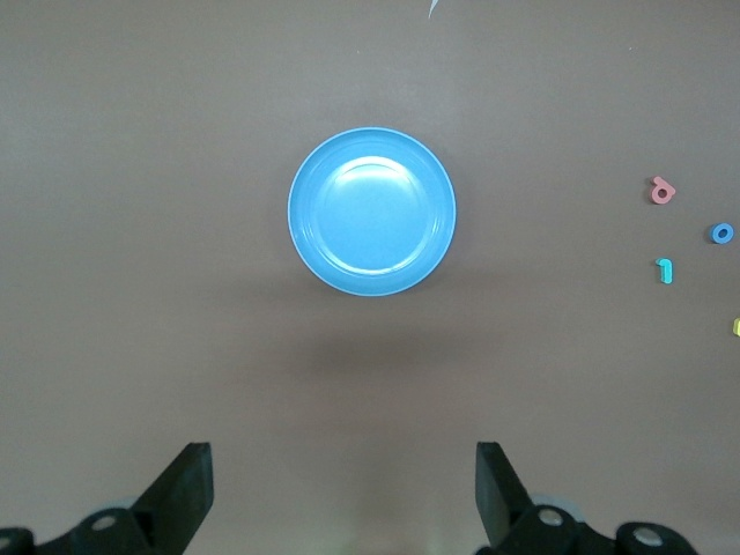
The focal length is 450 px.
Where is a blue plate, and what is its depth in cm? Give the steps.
Position in the image: (371, 212)
Edges: (287, 212), (457, 212)
Span in the image = 457 − 287 = 170 px
Actual span ≈ 19.9 cm
Depth = focal length × actual span / span in the image = 450 × 19.9 / 170 = 52.7 cm
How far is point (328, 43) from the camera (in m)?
0.508
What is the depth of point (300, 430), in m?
0.609
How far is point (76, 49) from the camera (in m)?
0.512
